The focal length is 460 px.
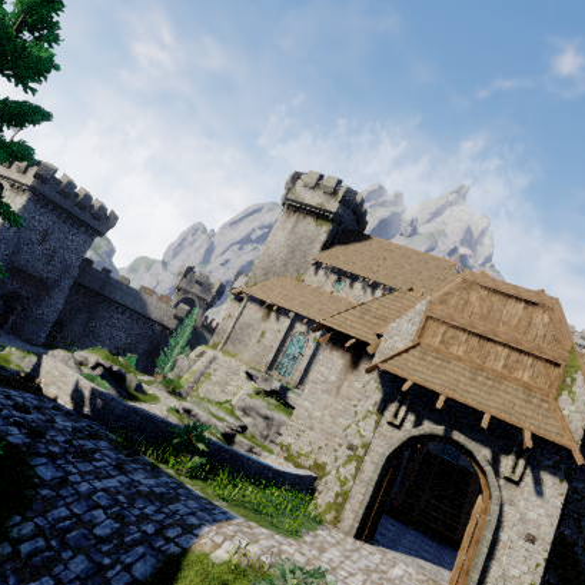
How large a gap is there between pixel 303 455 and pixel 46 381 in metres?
9.20

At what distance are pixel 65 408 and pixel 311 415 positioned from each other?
8825 mm

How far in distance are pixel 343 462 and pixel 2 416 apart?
9.09 metres

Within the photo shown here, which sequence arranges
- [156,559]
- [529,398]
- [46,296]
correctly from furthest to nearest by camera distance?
[46,296] → [529,398] → [156,559]

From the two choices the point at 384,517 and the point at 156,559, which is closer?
the point at 156,559

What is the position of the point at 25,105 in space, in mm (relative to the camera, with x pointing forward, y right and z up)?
(11329, -6306, 4481)

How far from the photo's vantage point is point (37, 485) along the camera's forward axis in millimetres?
8768

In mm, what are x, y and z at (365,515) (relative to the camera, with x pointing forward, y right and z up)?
(13602, 2217, -6550)

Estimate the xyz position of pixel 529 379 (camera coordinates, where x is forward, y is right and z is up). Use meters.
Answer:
(13.48, 7.28, -2.66)

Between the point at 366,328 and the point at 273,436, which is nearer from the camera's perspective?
the point at 366,328

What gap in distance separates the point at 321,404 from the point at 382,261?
2735 centimetres

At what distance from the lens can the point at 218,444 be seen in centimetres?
1429

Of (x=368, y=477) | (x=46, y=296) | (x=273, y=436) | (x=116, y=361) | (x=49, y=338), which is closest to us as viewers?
(x=368, y=477)

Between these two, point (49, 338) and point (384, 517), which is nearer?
point (384, 517)

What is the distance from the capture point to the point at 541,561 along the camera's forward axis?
1187 cm

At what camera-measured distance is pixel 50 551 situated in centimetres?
769

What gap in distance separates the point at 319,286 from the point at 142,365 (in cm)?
2931

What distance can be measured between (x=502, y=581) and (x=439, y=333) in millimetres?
6912

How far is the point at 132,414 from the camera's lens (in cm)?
1378

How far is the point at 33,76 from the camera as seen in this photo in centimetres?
1128

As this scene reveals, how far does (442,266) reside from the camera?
4261 centimetres

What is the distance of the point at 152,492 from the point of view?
32.7 feet

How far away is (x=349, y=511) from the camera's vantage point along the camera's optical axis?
546 inches
